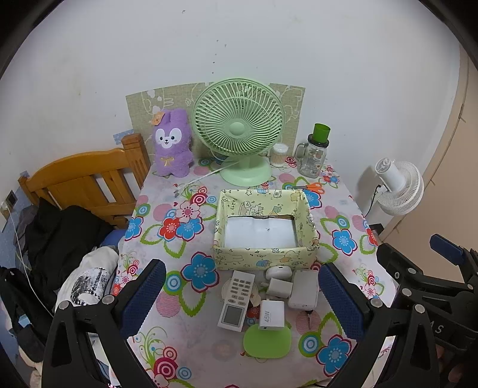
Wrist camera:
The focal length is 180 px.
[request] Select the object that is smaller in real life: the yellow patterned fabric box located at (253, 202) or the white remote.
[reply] The white remote.
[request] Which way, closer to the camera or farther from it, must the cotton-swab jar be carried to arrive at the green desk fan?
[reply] Closer.
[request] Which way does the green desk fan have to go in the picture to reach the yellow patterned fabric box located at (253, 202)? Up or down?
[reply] Down.
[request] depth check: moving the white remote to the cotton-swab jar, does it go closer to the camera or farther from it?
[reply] Farther.
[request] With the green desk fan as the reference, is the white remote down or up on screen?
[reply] Down.
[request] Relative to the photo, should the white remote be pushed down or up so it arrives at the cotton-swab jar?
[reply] Up.
